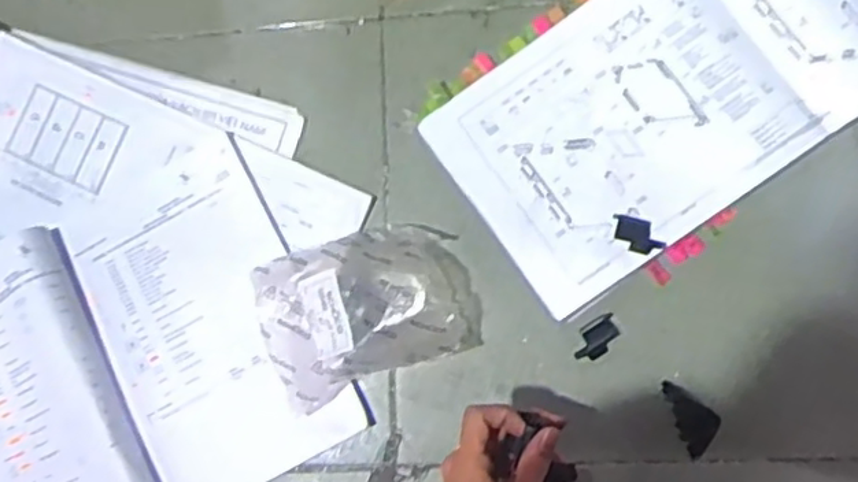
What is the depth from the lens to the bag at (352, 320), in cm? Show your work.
Edges: (266, 348), (466, 268)
Physical size parallel to the image plane ≈ 18.1 cm
Size in pixels = √((466 − 266)² + (348 − 268)²) = 215 px
Focal length ≈ 810 px
Distance from the camera = focal length × physical size / size in pixels = 810 × 18.1 / 215 = 68.2 cm
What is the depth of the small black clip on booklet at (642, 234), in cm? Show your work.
Edges: (614, 231), (665, 245)
Physical size parallel to the image plane ≈ 4.5 cm
Size in pixels = √((665 − 614)² + (245 − 231)²) = 53 px
Distance from the camera = focal length × physical size / size in pixels = 810 × 4.5 / 53 = 68.8 cm
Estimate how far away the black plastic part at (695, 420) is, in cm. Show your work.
Edges: (664, 380), (704, 452)
Physical size parallel to the image plane ≈ 6.8 cm
Size in pixels = √((704 − 664)² + (452 − 380)²) = 82 px
Distance from the camera = focal length × physical size / size in pixels = 810 × 6.8 / 82 = 67.2 cm
